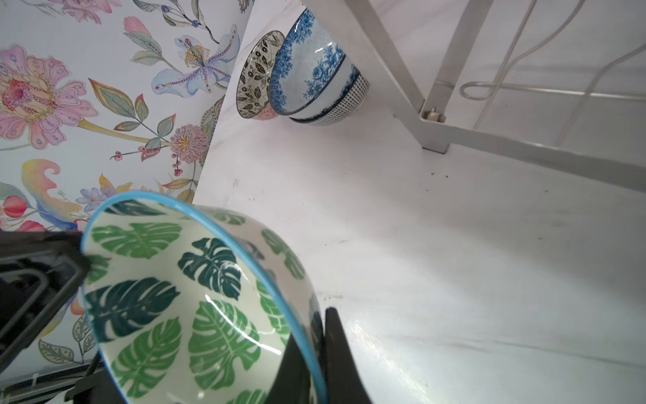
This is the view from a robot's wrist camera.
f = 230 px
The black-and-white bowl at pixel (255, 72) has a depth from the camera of 35 cm.
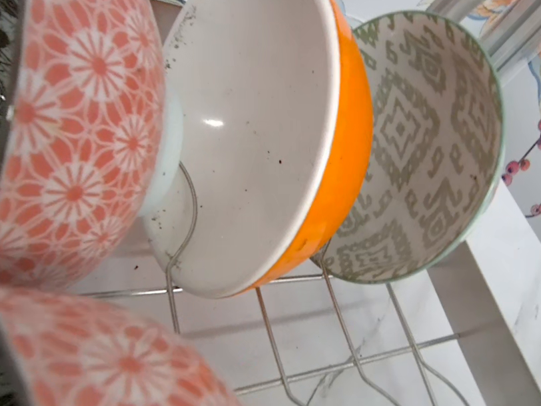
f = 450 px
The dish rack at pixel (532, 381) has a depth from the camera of 19 cm.
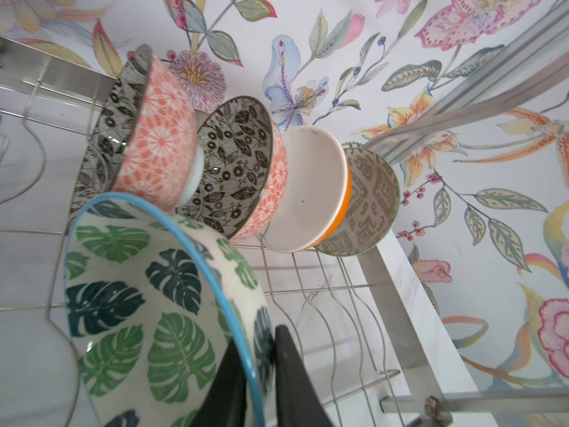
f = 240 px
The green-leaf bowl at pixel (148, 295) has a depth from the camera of 13 cm.
